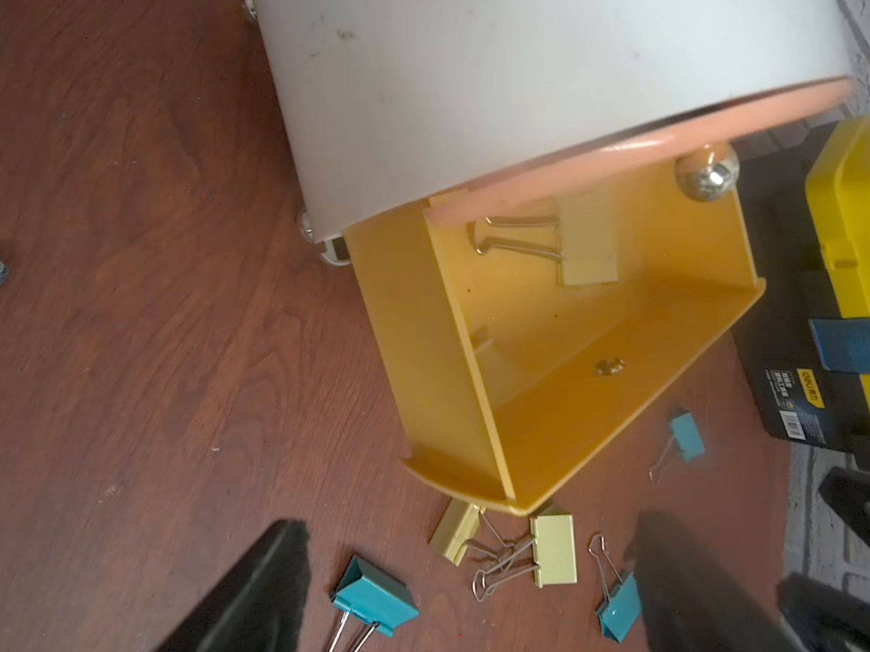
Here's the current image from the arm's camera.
Question: how much sideways and how much vertical for the gripper to target the binder clip @ <374, 598>
I need it in inches. Tell me briefly.
Answer: It needs 2.5 inches to the left and 8.8 inches down.

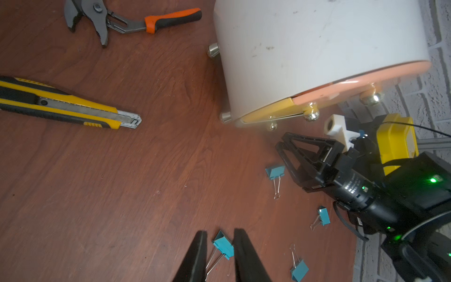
Question: how much sideways and how much vertical for the gripper to target the yellow utility knife @ <38, 102>
I need it in inches. Tell me briefly.
Answer: It needs 8.2 inches to the left and 1.9 inches up.

